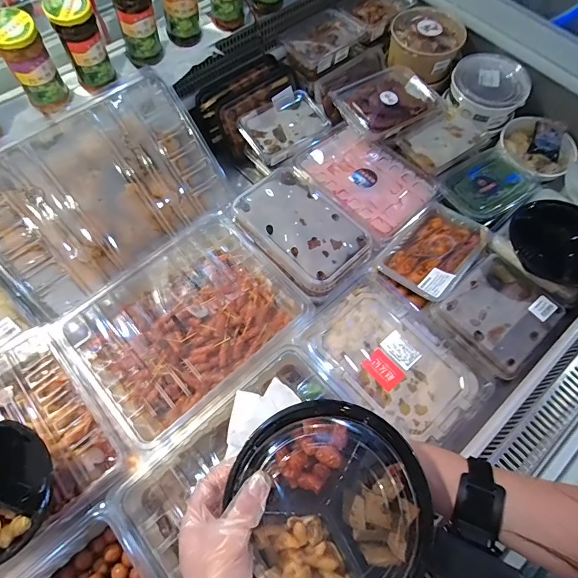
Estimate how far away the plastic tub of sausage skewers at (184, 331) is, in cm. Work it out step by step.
Edges: (96, 392), (273, 263)
True size ≈ 38.1 cm
Apparent size = √((273 - 96)² + (392 - 263)²) = 219 px
Focal length ≈ 390 px
Depth = focal length · true size / apparent size = 390 · 38.1 / 219 = 67.8 cm
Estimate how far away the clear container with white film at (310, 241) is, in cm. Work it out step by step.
Edges: (255, 184), (346, 276)
True size ≈ 23.9 cm
Apparent size = √((346 - 255)² + (276 - 184)²) = 129 px
Depth = focal length · true size / apparent size = 390 · 23.9 / 129 = 72.3 cm
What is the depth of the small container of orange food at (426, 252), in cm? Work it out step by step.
Edges: (459, 214), (402, 287)
True size ≈ 17.2 cm
Apparent size = √((459 - 402)² + (287 - 214)²) = 93 px
Depth = focal length · true size / apparent size = 390 · 17.2 / 93 = 72.1 cm
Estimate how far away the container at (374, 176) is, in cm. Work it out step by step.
Edges: (321, 139), (411, 218)
True size ≈ 24.2 cm
Apparent size = √((411 - 321)² + (218 - 139)²) = 120 px
Depth = focal length · true size / apparent size = 390 · 24.2 / 120 = 78.7 cm
